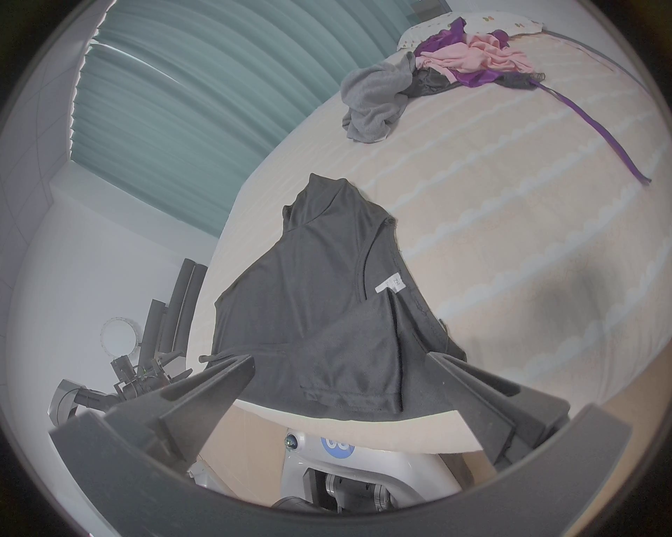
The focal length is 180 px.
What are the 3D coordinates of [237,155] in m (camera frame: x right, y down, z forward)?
(-0.959, -1.100, 1.449)

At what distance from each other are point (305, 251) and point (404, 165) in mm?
220

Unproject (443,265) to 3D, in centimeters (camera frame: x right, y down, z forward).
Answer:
(10.9, -0.3, 16.8)

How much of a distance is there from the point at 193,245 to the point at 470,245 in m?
2.907

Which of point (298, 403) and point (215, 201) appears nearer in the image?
point (298, 403)

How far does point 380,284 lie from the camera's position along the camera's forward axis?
20.4 cm

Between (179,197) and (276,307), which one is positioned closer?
(276,307)

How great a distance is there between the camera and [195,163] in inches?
56.15

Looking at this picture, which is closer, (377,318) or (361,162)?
(377,318)

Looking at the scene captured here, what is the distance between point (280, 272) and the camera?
0.349 metres

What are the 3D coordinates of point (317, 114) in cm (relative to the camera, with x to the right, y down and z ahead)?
(-10.3, -85.0, 81.3)

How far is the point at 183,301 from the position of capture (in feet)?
5.757

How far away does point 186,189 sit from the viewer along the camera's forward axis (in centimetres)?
166.2

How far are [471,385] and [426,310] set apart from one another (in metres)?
0.118

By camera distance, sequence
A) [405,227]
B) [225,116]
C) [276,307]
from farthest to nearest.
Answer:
[225,116] > [276,307] > [405,227]

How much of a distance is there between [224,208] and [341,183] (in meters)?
2.304

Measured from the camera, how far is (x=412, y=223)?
209 millimetres

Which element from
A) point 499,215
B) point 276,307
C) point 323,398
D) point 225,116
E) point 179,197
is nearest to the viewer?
point 499,215

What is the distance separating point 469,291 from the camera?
0.142 metres

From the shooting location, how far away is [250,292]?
410 millimetres

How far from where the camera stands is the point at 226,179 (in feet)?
5.478

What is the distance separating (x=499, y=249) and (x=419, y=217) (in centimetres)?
9.8

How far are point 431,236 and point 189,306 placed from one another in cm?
249.2
